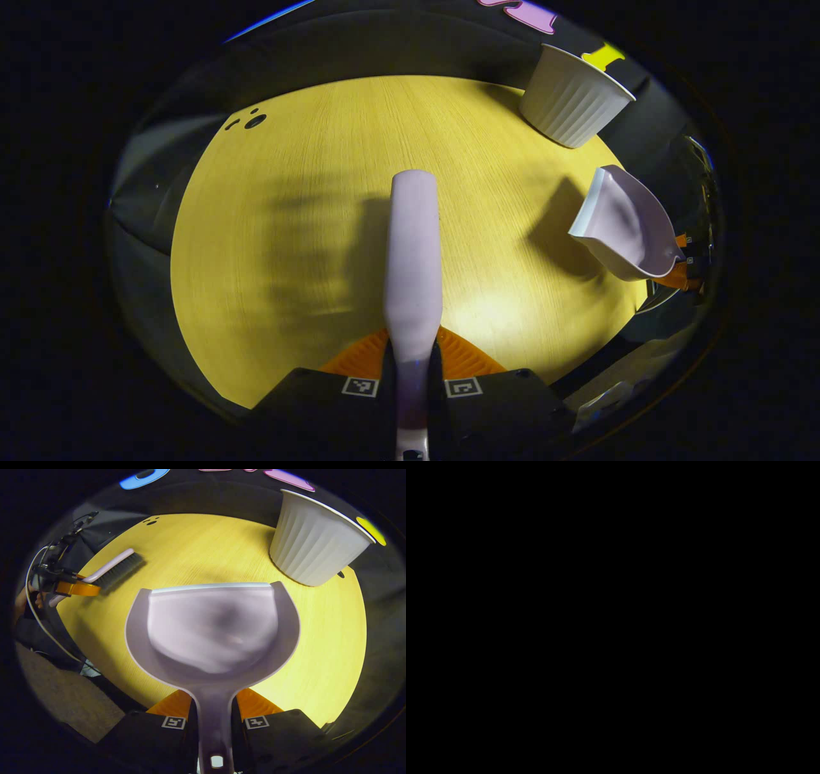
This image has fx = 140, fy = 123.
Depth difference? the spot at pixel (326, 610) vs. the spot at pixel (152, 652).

Something like 5.5 cm.

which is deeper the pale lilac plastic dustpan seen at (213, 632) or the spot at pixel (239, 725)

The pale lilac plastic dustpan seen at (213, 632) is deeper.

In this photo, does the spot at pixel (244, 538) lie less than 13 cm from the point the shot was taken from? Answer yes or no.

no

